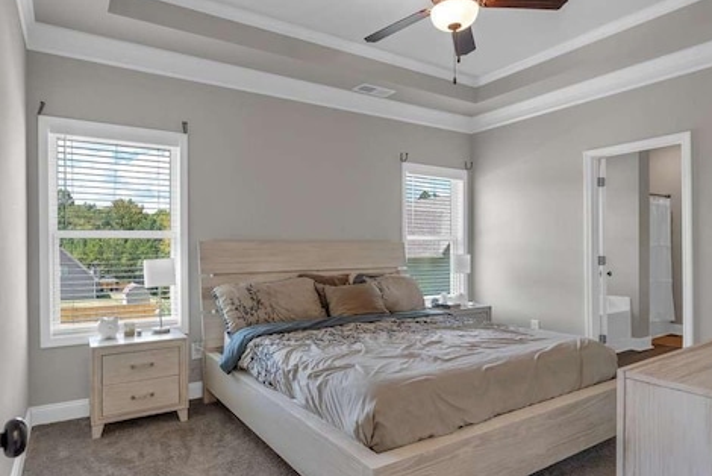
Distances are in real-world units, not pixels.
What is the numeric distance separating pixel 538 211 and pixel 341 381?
144 inches

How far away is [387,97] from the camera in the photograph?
4.80m

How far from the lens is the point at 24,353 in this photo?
2.90 m

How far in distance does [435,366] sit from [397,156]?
3183 mm

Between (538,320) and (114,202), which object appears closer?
(114,202)

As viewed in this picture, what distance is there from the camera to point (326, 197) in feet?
14.9

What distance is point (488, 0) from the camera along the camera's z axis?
2.66m

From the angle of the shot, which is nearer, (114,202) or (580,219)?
(114,202)

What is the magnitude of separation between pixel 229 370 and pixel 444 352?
4.91 feet

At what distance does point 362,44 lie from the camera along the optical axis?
412cm

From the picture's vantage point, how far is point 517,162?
5221mm

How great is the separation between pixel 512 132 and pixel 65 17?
434 cm

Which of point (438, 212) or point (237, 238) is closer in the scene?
point (237, 238)

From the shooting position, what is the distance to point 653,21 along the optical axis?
3.61m

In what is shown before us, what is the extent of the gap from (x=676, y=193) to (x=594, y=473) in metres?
5.56

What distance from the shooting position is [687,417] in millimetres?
1050

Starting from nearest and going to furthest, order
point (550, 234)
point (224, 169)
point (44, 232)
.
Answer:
point (44, 232)
point (224, 169)
point (550, 234)

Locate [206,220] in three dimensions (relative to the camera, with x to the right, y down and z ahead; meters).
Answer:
(-1.26, -0.14, 3.84)

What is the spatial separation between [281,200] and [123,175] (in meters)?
1.33

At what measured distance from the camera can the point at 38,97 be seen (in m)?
3.19

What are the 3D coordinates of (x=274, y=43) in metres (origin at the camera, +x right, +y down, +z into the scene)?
(-0.66, -1.56, 3.71)

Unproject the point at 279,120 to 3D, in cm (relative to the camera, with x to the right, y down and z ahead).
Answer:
(-72, -108, 426)

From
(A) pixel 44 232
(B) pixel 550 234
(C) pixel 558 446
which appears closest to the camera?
(C) pixel 558 446
